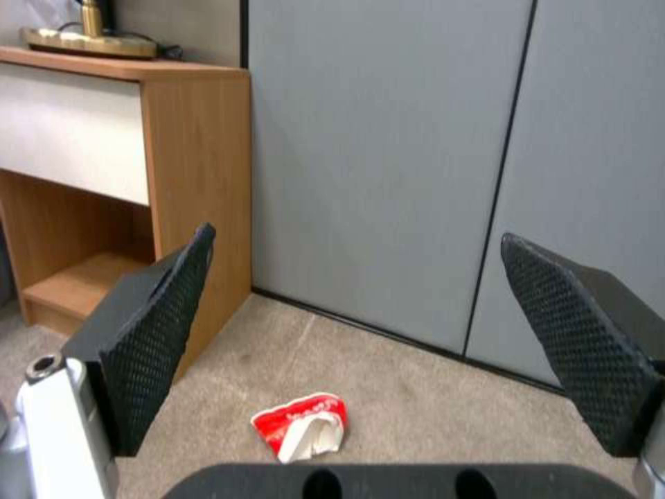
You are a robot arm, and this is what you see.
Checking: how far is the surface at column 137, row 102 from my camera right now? 19.5 in.
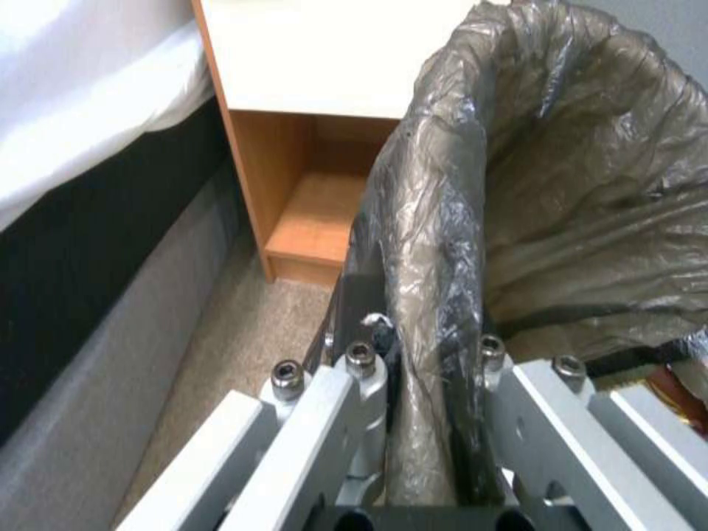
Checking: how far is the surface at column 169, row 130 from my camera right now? 18.9 in.
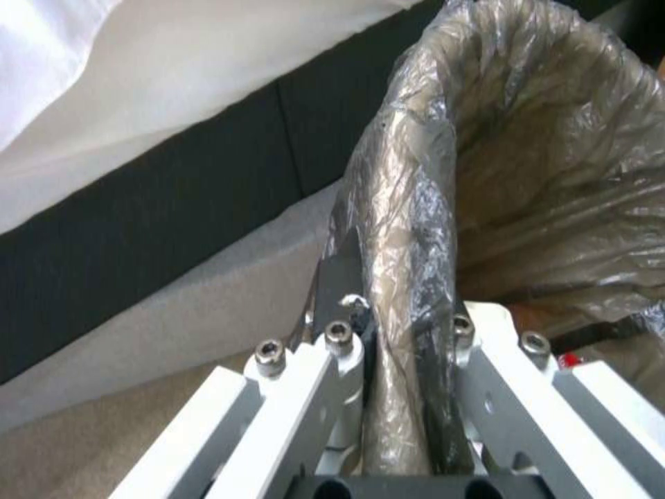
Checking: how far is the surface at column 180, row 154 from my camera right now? 11.5 in.
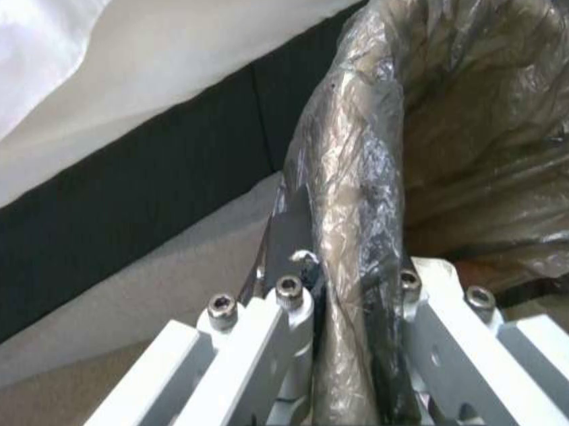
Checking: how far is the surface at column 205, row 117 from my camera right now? 12.4 in.
